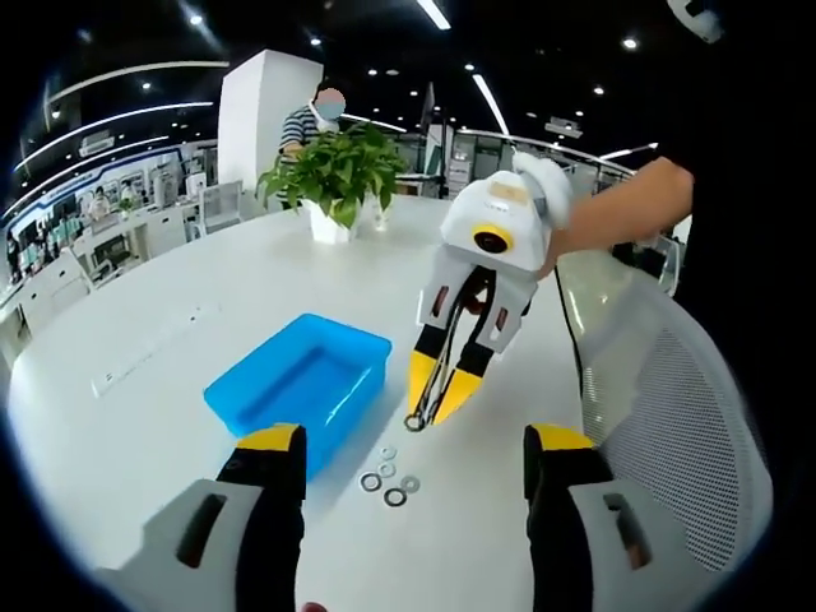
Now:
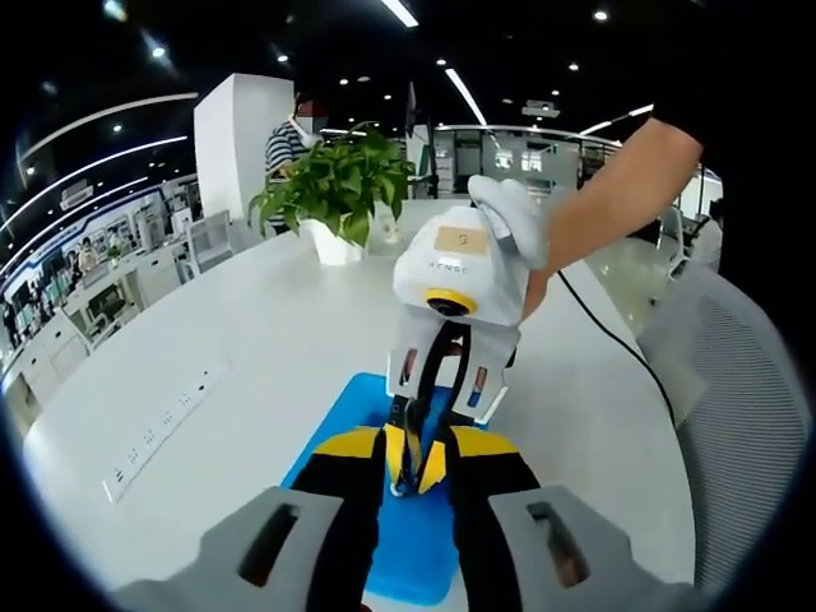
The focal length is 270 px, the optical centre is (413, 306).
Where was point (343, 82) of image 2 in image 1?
[372, 72]
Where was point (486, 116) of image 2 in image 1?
[509, 126]
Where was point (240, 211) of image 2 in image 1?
[253, 182]
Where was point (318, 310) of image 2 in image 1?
[299, 276]
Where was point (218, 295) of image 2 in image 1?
[220, 254]
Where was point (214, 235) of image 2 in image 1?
[226, 202]
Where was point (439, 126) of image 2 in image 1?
[461, 129]
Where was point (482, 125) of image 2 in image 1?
[504, 134]
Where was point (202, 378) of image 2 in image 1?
[193, 312]
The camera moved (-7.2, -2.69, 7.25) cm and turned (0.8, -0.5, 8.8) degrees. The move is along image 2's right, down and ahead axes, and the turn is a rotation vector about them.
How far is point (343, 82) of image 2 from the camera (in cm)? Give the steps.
In image 1: (372, 72)
Lens distortion: too large to triangulate
Depth by eye: about 304.4 cm
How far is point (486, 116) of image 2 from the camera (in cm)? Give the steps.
In image 1: (509, 126)
Lens distortion: too large to triangulate
Depth by eye: about 460.9 cm
